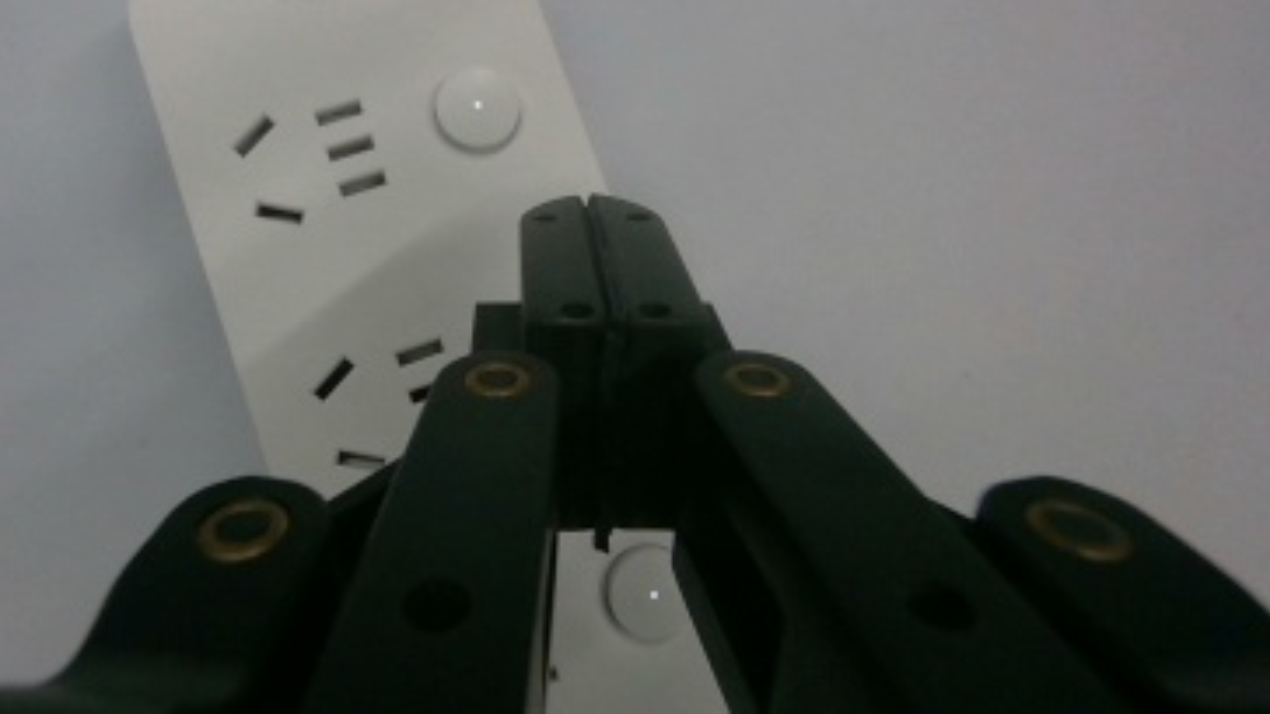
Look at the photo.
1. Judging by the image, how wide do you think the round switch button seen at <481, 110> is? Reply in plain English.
To fit around the round switch button seen at <481, 110>, the fingers should spread 1.4 cm.
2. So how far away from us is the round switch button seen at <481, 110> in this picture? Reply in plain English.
The round switch button seen at <481, 110> appears at a camera distance of 12.9 cm.
